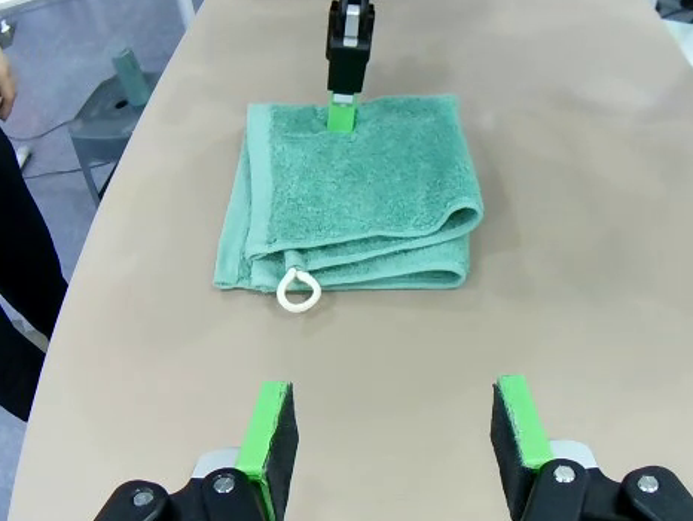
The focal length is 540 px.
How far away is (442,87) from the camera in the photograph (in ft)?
1.619

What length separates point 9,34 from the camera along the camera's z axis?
8.686 ft

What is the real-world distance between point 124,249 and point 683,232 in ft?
1.482

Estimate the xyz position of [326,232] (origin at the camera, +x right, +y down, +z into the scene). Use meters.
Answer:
(-0.014, -0.019, 0.378)

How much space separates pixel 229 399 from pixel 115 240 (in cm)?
18.0

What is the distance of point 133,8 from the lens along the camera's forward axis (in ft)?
8.344

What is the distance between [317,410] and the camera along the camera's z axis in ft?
1.067

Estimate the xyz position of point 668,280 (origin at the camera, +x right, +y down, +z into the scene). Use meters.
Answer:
(0.239, 0.015, 0.352)

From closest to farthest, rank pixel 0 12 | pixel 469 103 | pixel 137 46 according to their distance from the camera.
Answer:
pixel 469 103 < pixel 0 12 < pixel 137 46

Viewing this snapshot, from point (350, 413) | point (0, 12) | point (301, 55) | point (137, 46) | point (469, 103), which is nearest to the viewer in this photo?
point (350, 413)

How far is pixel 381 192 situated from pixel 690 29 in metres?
0.700

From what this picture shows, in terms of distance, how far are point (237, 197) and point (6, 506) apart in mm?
1278

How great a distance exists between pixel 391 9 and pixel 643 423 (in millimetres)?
515

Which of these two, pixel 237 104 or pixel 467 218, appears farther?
pixel 237 104

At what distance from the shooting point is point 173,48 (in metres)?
2.223

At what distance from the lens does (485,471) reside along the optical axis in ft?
0.959

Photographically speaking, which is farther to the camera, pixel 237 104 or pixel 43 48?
pixel 43 48

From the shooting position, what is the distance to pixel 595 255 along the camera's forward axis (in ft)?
1.214

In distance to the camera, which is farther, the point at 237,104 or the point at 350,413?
the point at 237,104

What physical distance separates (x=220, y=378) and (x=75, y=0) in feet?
10.974

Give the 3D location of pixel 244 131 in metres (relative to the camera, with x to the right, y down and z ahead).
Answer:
(-0.094, -0.117, 0.480)

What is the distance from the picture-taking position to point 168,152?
475mm

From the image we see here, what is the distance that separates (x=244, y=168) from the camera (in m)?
0.445
